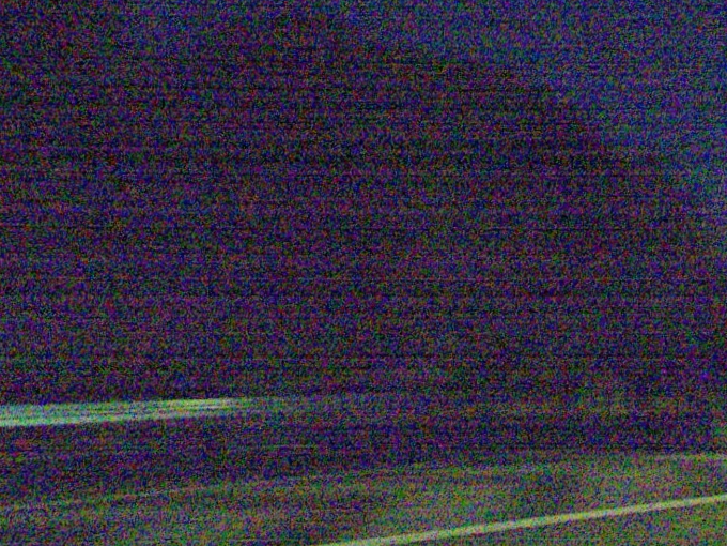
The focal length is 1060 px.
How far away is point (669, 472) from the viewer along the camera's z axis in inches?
515

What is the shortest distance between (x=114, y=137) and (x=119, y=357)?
423 centimetres

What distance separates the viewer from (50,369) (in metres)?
20.7

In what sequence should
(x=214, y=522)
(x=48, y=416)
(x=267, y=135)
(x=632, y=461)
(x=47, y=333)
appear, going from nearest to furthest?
(x=214, y=522), (x=632, y=461), (x=48, y=416), (x=47, y=333), (x=267, y=135)

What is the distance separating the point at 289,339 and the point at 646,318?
16.1 metres

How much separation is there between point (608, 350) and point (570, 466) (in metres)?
21.5

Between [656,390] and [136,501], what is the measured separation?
75.5ft

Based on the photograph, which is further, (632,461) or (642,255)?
(642,255)

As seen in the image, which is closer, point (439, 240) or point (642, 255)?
point (439, 240)

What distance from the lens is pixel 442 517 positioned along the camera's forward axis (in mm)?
9540

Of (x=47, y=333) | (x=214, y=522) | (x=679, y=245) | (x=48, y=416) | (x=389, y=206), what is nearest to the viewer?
(x=214, y=522)

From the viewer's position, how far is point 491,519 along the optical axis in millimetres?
9363

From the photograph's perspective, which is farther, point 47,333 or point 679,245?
point 679,245

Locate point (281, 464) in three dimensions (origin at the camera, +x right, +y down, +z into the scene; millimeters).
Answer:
(-1084, 2490, 14456)

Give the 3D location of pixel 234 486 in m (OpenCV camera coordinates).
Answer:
(-1.40, 2.28, 11.89)

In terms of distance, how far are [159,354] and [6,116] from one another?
17.5ft

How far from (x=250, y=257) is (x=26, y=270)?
6143 mm

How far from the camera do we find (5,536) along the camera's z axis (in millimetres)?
8775

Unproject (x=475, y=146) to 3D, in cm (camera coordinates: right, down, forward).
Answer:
(305, -326, 2869)

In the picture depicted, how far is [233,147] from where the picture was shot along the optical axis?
24.6 m

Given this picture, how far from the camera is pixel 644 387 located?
3030 cm

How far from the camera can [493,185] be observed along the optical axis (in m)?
28.4

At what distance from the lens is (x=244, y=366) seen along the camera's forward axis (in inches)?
954
